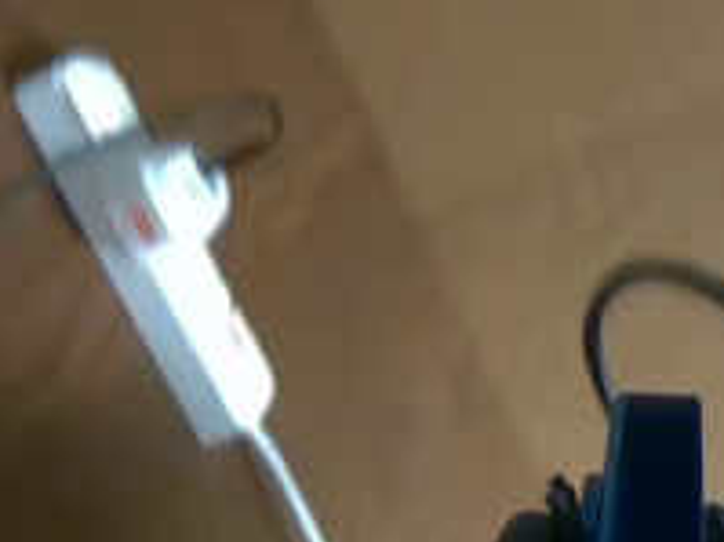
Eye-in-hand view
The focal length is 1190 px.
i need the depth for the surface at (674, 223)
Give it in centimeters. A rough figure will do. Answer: That's 96 centimeters.
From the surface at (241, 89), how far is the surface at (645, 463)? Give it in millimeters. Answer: Around 774 millimeters.
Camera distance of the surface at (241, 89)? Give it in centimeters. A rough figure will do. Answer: Roughly 84 centimeters from the viewpoint.
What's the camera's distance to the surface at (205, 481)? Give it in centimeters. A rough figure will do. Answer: It's 65 centimeters away.
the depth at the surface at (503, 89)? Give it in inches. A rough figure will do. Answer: 38 inches.
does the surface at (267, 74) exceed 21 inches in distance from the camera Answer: Yes
